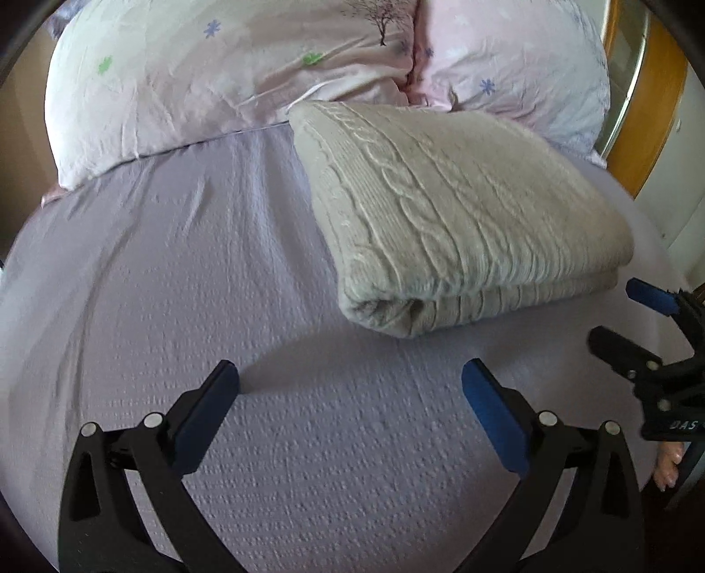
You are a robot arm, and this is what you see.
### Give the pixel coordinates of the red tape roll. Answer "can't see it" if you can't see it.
can't see it

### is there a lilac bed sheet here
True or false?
true

